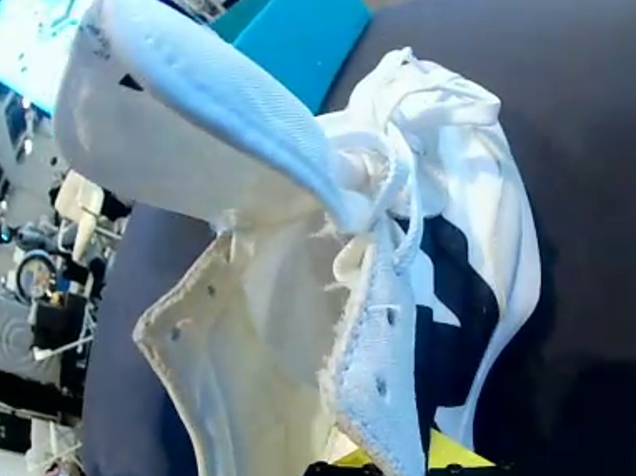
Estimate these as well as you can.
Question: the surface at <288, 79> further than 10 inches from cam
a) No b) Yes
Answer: b

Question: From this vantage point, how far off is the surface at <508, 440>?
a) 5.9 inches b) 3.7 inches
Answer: a

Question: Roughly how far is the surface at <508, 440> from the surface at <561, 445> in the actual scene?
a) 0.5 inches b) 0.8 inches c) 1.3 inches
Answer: c

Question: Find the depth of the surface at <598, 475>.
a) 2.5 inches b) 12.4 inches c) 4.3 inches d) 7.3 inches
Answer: c

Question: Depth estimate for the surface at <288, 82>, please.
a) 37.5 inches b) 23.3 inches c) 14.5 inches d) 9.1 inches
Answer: c

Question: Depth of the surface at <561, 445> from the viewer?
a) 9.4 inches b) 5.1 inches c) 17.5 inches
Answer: b

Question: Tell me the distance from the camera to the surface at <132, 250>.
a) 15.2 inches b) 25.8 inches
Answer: b

